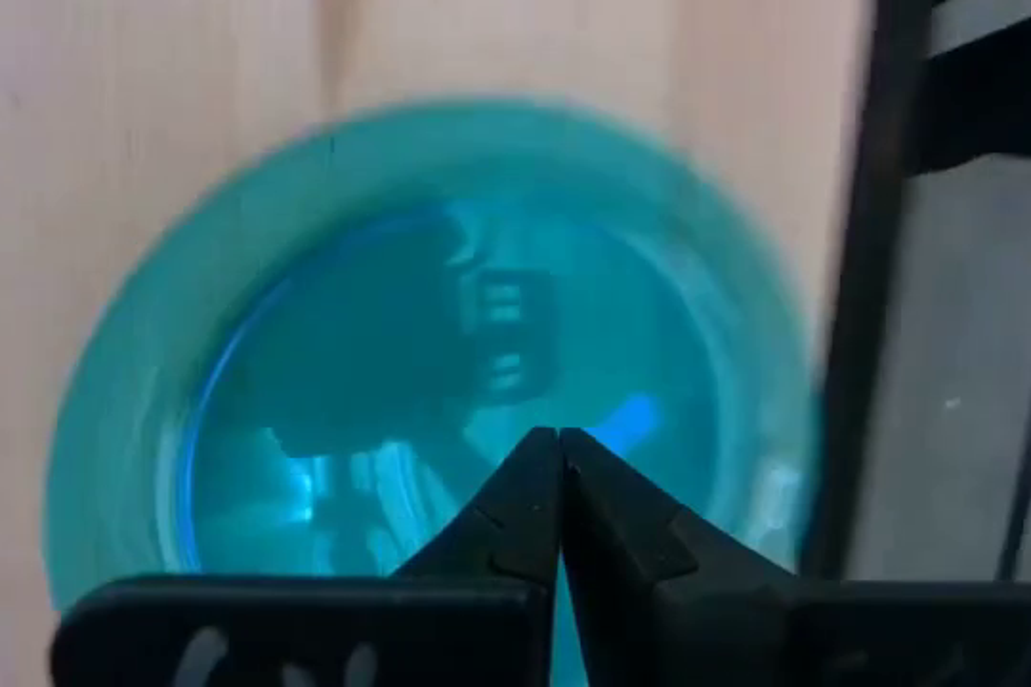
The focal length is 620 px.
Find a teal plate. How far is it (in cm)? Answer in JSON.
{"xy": [468, 275], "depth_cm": 14.3}
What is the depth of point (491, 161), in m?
0.138
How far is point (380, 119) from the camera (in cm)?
12.7
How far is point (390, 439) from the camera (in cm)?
14.4
